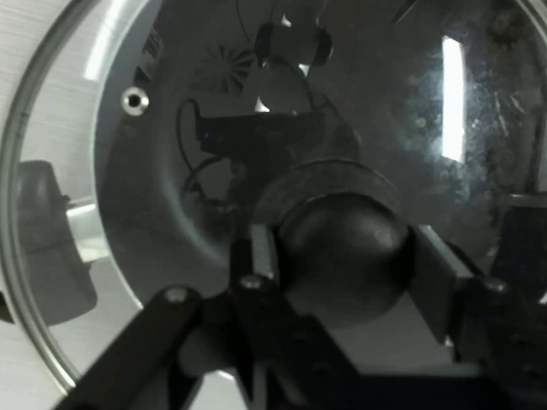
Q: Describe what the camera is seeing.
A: A round, clear lid with a shiny rim and a dark knob fills most of the view, seen from above over a dark pot or pan. Black gripper parts reach in from the bottom around the knob. The lid reflects bright lights and dark shapes from overhead, and a pale surface shows at the left.
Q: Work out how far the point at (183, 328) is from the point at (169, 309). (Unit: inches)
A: 0.3 inches
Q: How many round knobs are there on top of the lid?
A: There is one round knob on the lid.
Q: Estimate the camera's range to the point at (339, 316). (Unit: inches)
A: 6.3 inches
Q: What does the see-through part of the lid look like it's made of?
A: It looks like clear glass.
